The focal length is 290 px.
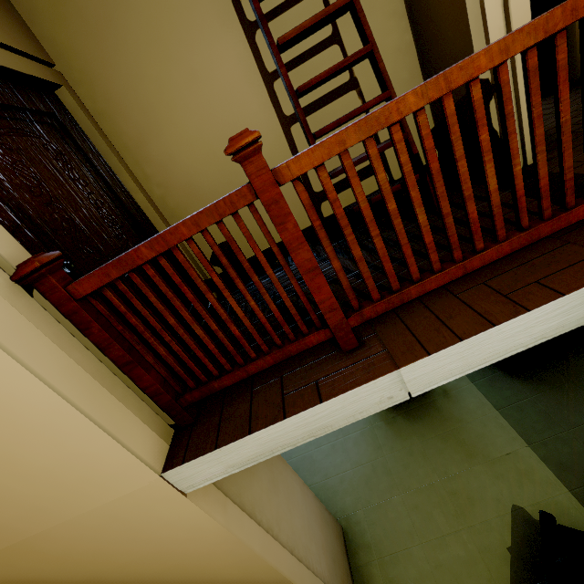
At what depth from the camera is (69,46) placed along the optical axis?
2262mm

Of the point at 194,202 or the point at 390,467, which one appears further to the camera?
the point at 390,467

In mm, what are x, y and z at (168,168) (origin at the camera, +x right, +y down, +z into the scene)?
(-1138, -1138, 2688)

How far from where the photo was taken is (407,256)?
52.6 inches

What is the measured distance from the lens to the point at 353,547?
131 inches

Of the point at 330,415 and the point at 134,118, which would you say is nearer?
the point at 330,415

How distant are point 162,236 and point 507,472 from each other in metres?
4.19

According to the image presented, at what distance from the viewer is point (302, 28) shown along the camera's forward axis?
1.90 m

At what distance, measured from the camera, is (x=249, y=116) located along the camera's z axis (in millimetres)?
2564

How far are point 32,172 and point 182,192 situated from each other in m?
1.19

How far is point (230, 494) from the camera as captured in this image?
190 centimetres

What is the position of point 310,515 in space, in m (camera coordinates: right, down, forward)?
(0.18, 2.19, 2.87)

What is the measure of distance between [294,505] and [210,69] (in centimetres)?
383

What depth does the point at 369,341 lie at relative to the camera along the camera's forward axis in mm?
1484

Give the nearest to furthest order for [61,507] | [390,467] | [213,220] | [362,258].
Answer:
[213,220], [362,258], [61,507], [390,467]

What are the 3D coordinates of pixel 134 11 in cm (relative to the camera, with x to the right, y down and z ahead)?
(-119, -212, 221)

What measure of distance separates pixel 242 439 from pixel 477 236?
1.43 metres

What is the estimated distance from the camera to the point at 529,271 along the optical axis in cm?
136

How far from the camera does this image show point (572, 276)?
123 cm

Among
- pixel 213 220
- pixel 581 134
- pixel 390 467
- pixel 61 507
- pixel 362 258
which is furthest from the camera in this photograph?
pixel 390 467

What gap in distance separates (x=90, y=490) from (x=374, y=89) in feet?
11.2

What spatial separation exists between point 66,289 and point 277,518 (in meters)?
2.24

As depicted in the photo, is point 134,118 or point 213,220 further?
point 134,118
